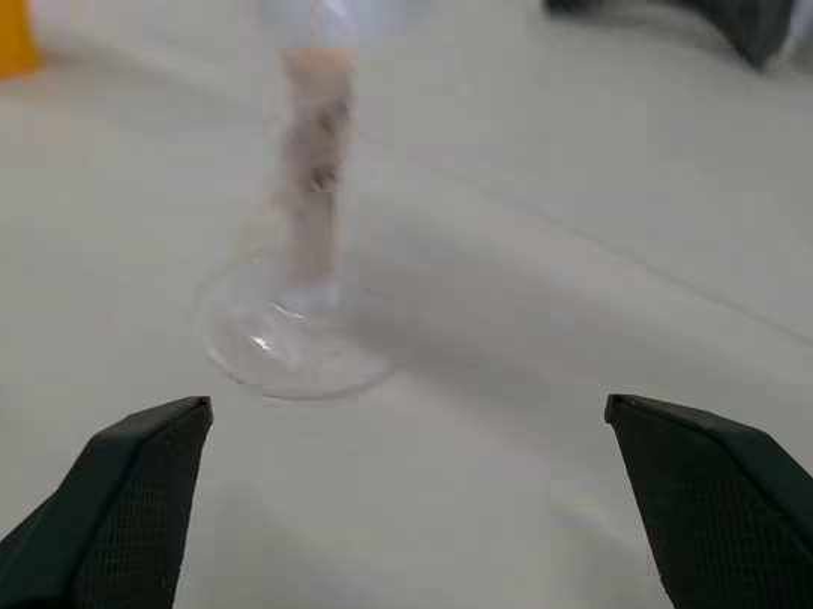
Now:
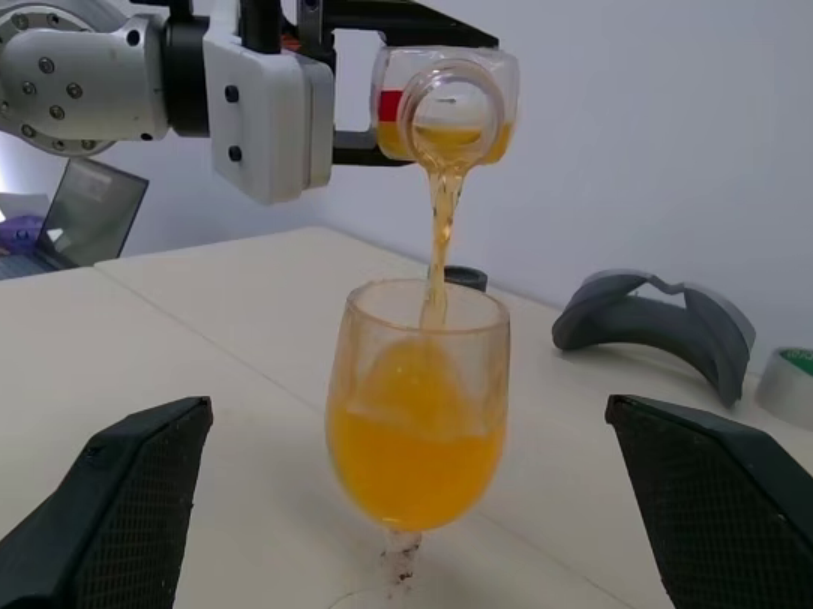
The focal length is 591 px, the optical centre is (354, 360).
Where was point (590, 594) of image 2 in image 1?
[595, 256]
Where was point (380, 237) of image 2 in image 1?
out of view
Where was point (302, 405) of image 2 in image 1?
[193, 57]
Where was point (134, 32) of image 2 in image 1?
out of view
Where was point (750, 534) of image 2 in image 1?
on the gripper
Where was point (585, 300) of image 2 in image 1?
out of view
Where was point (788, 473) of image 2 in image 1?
on the gripper
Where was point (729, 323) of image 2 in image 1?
out of view
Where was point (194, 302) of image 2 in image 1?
out of view
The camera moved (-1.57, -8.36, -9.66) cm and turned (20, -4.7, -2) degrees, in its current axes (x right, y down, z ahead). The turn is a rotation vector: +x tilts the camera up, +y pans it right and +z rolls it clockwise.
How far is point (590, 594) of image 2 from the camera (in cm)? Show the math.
Same point in image 1: (595, 256)
Lens distortion: small
Corrected for the turn = (595, 256) rotated by (-20, 4.7, 2) degrees = (655, 474)
Disparity in y = 474 − 594 = -120 px
Pixels from centre = 474 − 360 = 114 px
Depth = (focal length × move down − pixels from centre × move ahead) ÷ disparity = (591 × (-8.36) − 114 × (-9.66)) ÷ (-120) = (-4940.76 − (-1101.24)) ÷ (-120) = -3839.52 ÷ (-120) = 32.0 cm
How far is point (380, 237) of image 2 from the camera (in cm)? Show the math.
Same point in image 1: out of view, so can't triangulate
Depth ≈ 82.7 cm
